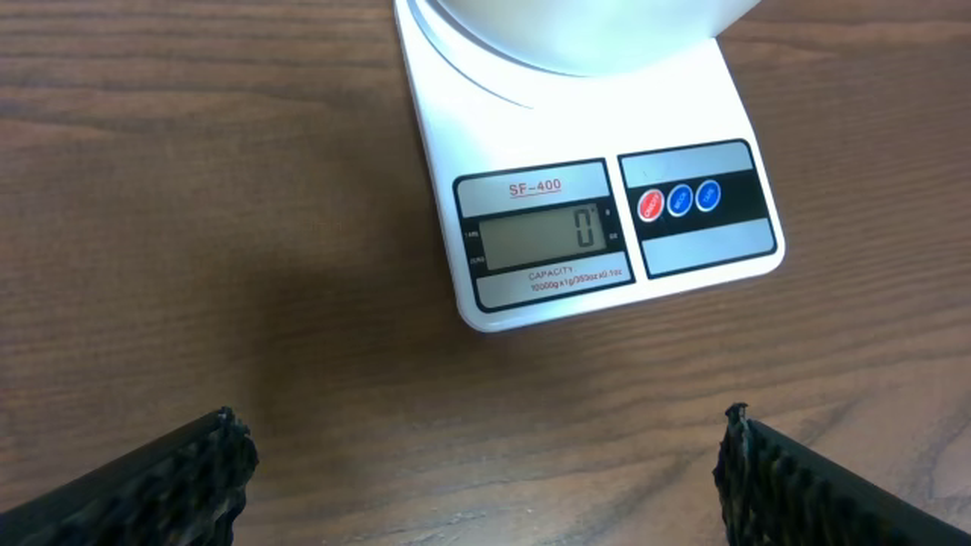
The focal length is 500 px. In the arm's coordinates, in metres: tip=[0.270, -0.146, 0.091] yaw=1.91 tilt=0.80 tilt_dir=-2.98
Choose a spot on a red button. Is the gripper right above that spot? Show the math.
Red button: at (653, 199)
Where the gripper would land: (440, 444)
Gap right in the picture ≈ 0.087 m
Gap up in the picture ≈ 0.101 m
Picture right, in the arm's axes = (cos(yaw), sin(yaw)) = (cos(1.91), sin(1.91)) = (-0.333, 0.943)
Picture up, in the arm's axes = (-sin(yaw), cos(yaw)) = (-0.943, -0.333)
Move = gap right * picture right + gap up * picture up = 0.087 * (-0.333, 0.943) + 0.101 * (-0.943, -0.333) = (-0.124, 0.048) m
Goal = tip + move = (0.270, -0.146) + (-0.124, 0.048) = (0.146, -0.098) m
Distance to move = sqrt((-0.124)^2 + 0.048^2) = 0.133 m
Lined up (within 0.02 m)? 0.133 >= 0.02, so no
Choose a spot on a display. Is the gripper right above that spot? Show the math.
Display: at (551, 234)
Where the gripper would land: (440, 444)
Gap right in the picture ≈ 0.040 m
Gap up in the picture ≈ 0.081 m
Picture right, in the arm's axes = (cos(yaw), sin(yaw)) = (cos(1.91), sin(1.91)) = (-0.333, 0.943)
Picture up, in the arm's axes = (-sin(yaw), cos(yaw)) = (-0.943, -0.333)
Move = gap right * picture right + gap up * picture up = 0.040 * (-0.333, 0.943) + 0.081 * (-0.943, -0.333) = (-0.090, 0.011) m
Goal = tip + move = (0.270, -0.146) + (-0.090, 0.011) = (0.180, -0.135) m
Distance to move = sqrt((-0.090)^2 + 0.011^2) = 0.091 m
Lined up (within 0.02 m)? 0.091 >= 0.02, so no
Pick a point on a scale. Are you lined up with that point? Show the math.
Scale: at (604, 202)
Where the gripper would land: (440, 444)
Gap right in the picture ≈ 0.064 m
Gap up in the picture ≈ 0.097 m
Picture right, in the arm's axes = (cos(yaw), sin(yaw)) = (cos(1.91), sin(1.91)) = (-0.333, 0.943)
Picture up, in the arm's axes = (-sin(yaw), cos(yaw)) = (-0.943, -0.333)
Move = gap right * picture right + gap up * picture up = 0.064 * (-0.333, 0.943) + 0.097 * (-0.943, -0.333) = (-0.113, 0.028) m
Goal = tip + move = (0.270, -0.146) + (-0.113, 0.028) = (0.157, -0.118) m
Distance to move = sqrt((-0.113)^2 + 0.028^2) = 0.116 m
Lined up (within 0.02 m)? 0.116 >= 0.02, so no
